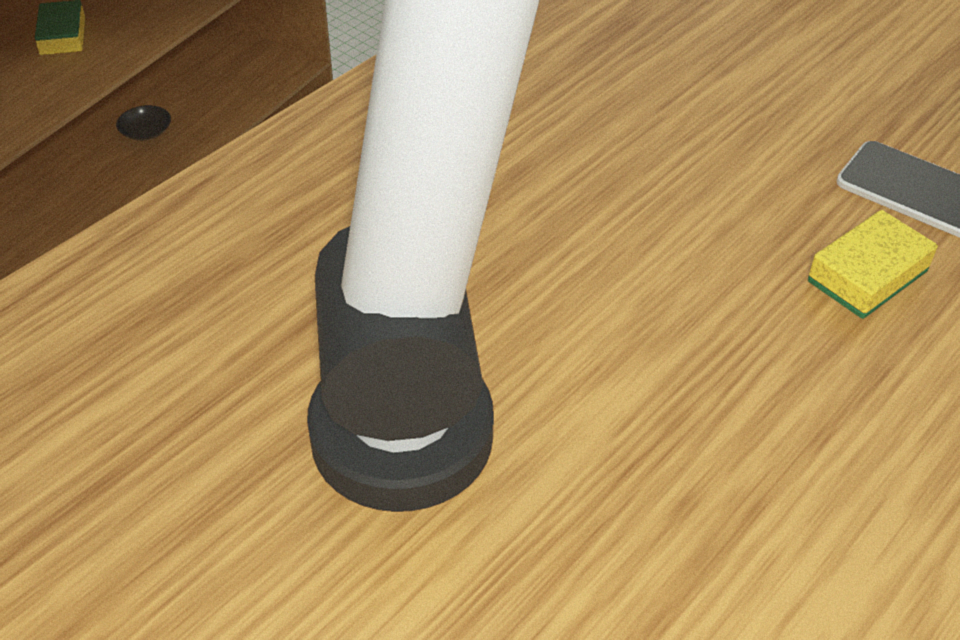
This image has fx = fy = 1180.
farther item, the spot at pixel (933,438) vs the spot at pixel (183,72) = the spot at pixel (183,72)
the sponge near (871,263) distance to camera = 92.5 cm
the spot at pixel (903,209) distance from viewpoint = 100.7 cm
